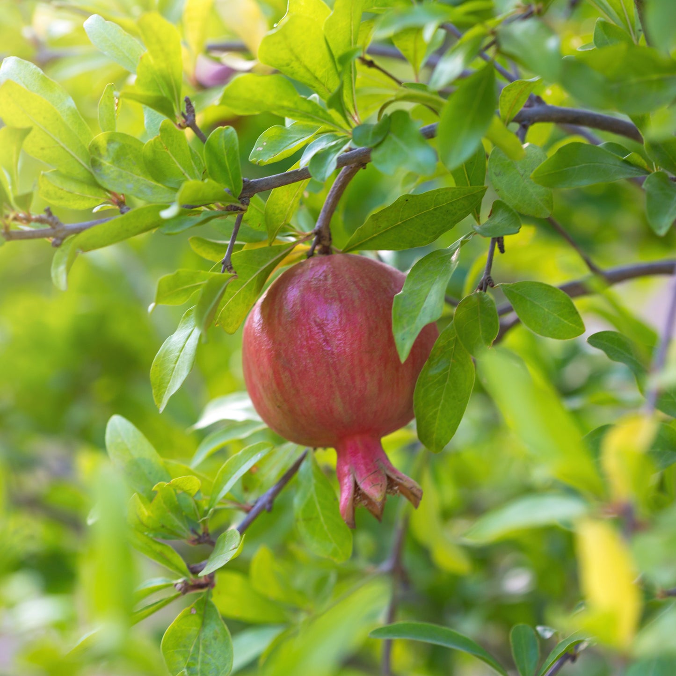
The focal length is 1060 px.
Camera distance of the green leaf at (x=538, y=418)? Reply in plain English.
The photo places the green leaf at (x=538, y=418) at a depth of 299 millimeters.
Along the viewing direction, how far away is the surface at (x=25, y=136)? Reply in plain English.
From the lens, the surface at (x=25, y=136) is about 403 millimeters away.
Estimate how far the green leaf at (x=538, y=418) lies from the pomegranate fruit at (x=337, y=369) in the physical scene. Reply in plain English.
The vector from the pomegranate fruit at (x=337, y=369) to the green leaf at (x=538, y=418) has a length of 116 millimeters.
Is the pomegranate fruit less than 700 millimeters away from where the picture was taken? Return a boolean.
True
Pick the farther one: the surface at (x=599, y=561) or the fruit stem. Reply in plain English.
Looking at the surface at (x=599, y=561) and the fruit stem, the one further back is the fruit stem.
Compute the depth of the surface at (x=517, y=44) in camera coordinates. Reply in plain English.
In this image, the depth of the surface at (x=517, y=44) is roughly 335 millimeters.
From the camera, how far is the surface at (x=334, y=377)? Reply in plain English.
By my estimate, the surface at (x=334, y=377) is 400 millimeters from the camera.
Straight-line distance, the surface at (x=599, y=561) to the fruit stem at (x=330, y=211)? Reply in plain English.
The real-world distance between the surface at (x=599, y=561) and the fruit stem at (x=330, y=211) is approximately 196 millimeters.
